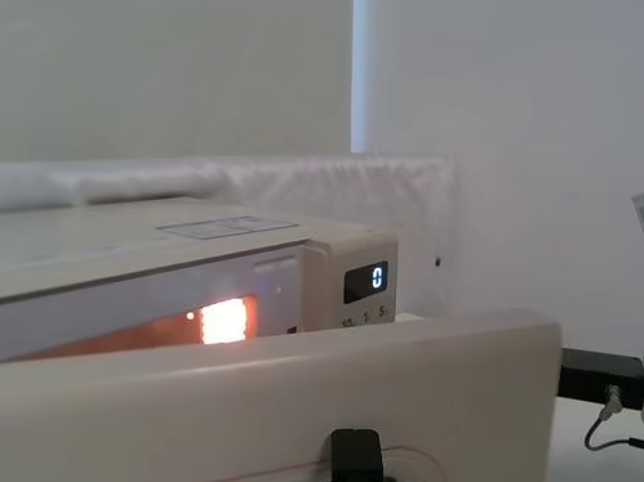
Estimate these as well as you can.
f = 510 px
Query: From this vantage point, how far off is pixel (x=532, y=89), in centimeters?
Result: About 84.9 centimeters
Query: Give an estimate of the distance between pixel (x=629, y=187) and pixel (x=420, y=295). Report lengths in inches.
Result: About 15.2 inches
